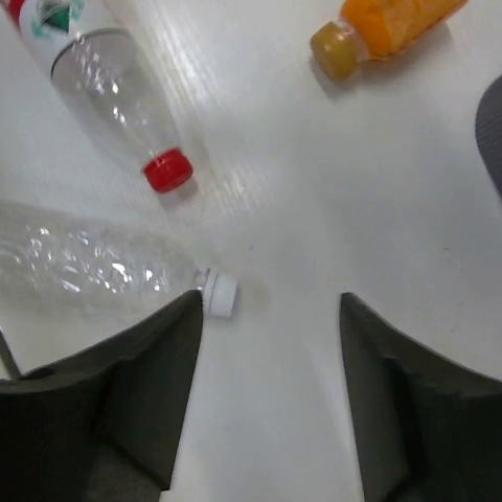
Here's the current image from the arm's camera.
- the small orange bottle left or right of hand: right
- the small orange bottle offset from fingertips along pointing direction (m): 0.228
